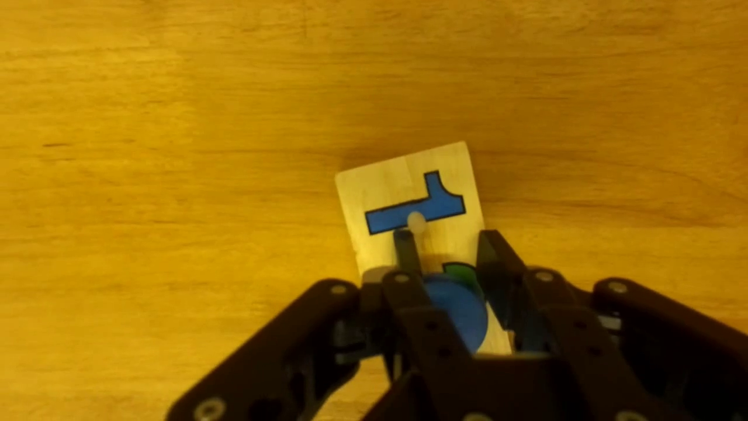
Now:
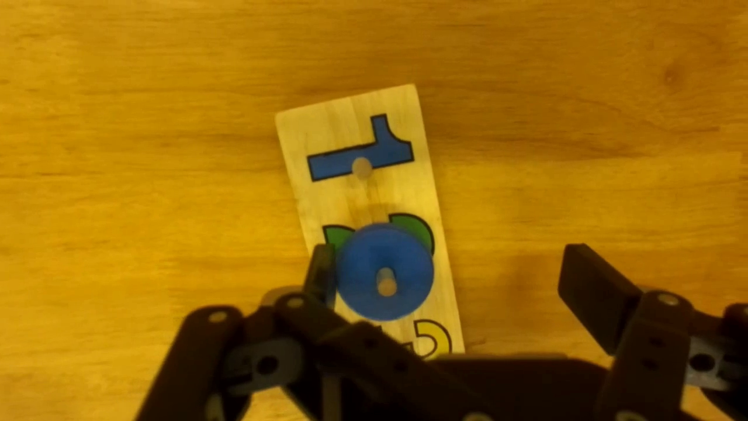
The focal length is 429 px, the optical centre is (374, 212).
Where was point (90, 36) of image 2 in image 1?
[206, 103]
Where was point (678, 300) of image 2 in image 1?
on the gripper
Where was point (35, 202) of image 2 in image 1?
[147, 246]
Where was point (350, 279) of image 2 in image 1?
hidden
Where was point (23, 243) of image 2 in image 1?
[134, 281]
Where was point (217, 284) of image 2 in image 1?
hidden
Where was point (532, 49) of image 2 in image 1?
[613, 121]
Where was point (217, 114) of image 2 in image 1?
[312, 174]
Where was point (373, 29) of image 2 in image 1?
[459, 100]
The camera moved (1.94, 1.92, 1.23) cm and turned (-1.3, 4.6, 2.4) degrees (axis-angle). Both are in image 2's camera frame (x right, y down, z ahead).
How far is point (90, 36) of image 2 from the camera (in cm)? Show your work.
In image 1: (206, 103)
Lens distortion: small
Without the rotation = (206, 103) rotated by (1.3, -4.6, -2.4) degrees = (159, 97)
Parallax in x = 159 − 90 = 69 px
Pixels from centre = 159 − 374 = -215 px
Depth = (focal length × move right − pixels from centre × move ahead) ÷ parallax = (429 × 1.94 − (-215) × 1.23) ÷ 69 = (832.26 − (-264.45)) ÷ 69 = 1096.71 ÷ 69 = 15.9 cm
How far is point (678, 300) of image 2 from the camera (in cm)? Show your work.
In image 1: it moves with the camera, so can't triangulate
Depth by eye ≈ 11.5 cm
